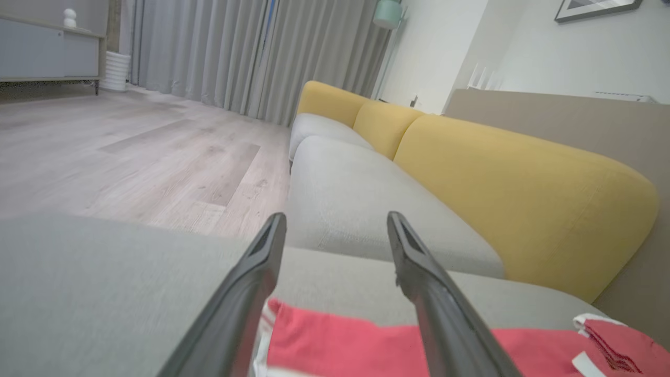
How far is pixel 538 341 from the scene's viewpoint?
11.59 inches

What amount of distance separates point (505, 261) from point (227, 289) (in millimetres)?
864

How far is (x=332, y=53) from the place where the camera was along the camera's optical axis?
323.6 cm

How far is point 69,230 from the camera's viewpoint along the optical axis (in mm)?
293

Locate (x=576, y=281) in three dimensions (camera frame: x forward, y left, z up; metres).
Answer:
(0.663, -0.653, -0.221)

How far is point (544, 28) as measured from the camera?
1421 millimetres

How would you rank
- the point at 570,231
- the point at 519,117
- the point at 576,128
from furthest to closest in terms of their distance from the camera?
the point at 519,117 > the point at 576,128 > the point at 570,231

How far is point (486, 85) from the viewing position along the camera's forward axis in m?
1.680

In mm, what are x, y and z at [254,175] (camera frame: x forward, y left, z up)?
(1582, 496, 153)

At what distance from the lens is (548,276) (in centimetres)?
65.6

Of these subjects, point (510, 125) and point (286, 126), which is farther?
point (286, 126)

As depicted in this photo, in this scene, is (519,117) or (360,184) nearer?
(360,184)

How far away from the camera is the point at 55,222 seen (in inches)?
11.90

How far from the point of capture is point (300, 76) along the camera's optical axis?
10.782 ft

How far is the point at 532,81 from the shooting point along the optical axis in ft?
4.719

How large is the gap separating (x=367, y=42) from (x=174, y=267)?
3679 millimetres

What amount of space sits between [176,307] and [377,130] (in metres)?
1.941

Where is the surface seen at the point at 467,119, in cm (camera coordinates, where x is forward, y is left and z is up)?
(153.4, -80.5, 48.7)

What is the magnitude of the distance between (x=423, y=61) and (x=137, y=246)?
99.23 inches

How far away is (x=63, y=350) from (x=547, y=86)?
1.933 metres

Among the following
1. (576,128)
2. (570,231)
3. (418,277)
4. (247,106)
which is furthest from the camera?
(247,106)

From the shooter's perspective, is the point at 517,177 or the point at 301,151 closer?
the point at 517,177

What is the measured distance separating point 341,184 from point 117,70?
9.397 feet
